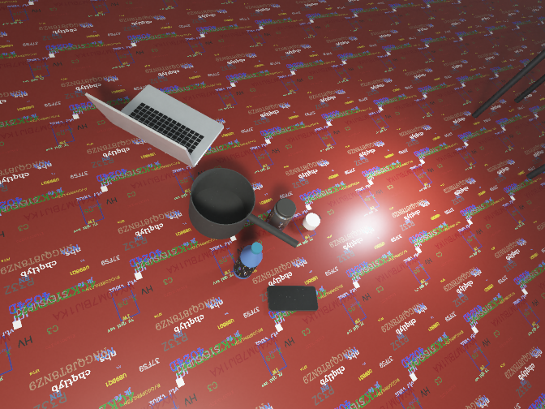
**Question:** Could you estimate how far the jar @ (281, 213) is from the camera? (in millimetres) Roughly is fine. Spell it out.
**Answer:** one thousand sixty-seven millimetres

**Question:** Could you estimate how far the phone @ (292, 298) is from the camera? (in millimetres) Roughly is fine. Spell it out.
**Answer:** one thousand seventy-nine millimetres

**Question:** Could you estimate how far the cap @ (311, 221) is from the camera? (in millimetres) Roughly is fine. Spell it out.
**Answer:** one thousand two hundred two millimetres

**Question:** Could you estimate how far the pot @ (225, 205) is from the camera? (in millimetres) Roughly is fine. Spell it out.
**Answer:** one thousand one hundred seventy millimetres

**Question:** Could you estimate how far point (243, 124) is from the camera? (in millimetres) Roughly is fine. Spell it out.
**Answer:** one thousand three hundred sixty-six millimetres

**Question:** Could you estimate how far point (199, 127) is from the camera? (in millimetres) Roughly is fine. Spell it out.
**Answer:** one thousand two hundred eighty-five millimetres

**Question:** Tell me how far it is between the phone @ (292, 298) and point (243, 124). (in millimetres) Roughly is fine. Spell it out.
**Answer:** six hundred eighty-eight millimetres

